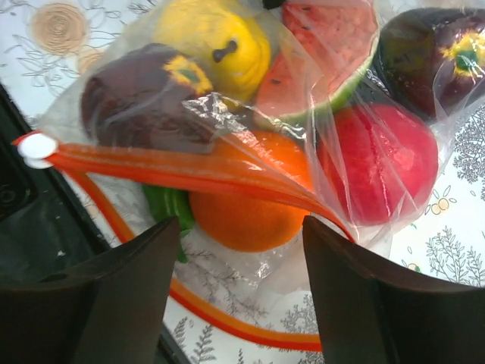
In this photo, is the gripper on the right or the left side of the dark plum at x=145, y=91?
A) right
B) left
A

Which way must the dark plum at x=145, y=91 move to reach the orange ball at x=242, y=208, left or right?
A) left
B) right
B

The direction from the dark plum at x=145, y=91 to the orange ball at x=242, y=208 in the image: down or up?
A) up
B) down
B

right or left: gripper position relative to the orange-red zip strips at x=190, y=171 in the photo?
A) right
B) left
A

